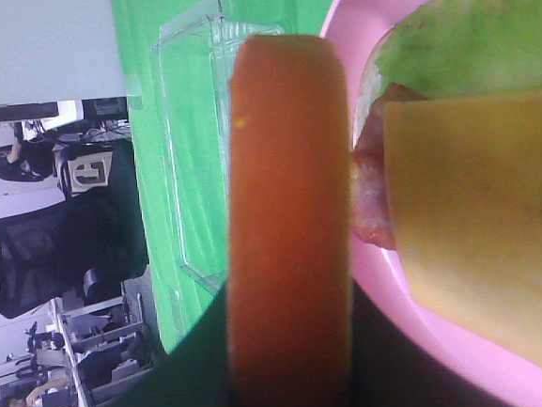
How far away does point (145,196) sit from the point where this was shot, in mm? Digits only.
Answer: 669
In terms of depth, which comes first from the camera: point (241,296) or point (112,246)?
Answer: point (241,296)
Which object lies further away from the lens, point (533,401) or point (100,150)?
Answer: point (100,150)
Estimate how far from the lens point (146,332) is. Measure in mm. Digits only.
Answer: 4422
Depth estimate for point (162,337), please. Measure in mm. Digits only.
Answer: 714
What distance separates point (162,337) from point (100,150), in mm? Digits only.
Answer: 1666
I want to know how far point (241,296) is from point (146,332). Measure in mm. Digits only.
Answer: 4646
